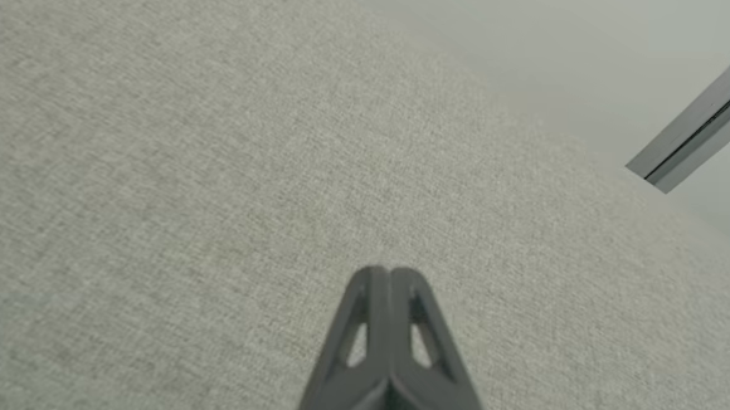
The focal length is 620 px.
Question: Please report the distance between the lens and point (593, 136). Give it in inches.
Answer: It's roughly 27.7in from the lens.

Question: Please compute the straight-line distance between point (45, 136) and point (723, 82). Give it in inches.
Answer: I'd say 26.1in.

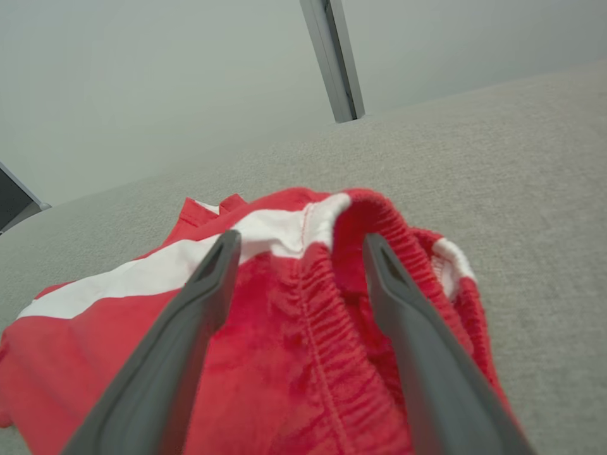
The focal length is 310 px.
Question: Please report the distance between the lens and point (602, 225). Give it in inches.
Answer: It's roughly 5.7in from the lens.

Question: Please compute the straight-line distance between point (42, 376) and point (475, 82). Give it in inches.
Answer: I'd say 27.1in.

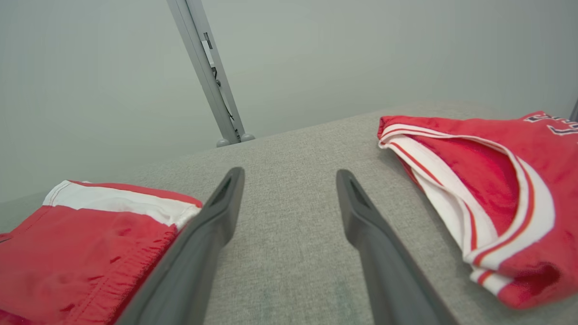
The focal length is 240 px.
Question: Please report the distance between the lens and the metal post at (203, 65). Give it in inches.
Answer: It's roughly 21.8in from the lens.

Question: Please compute the straight-line distance between point (256, 294) and the metal post at (203, 65). Give it in inches.
Answer: I'd say 21.4in.

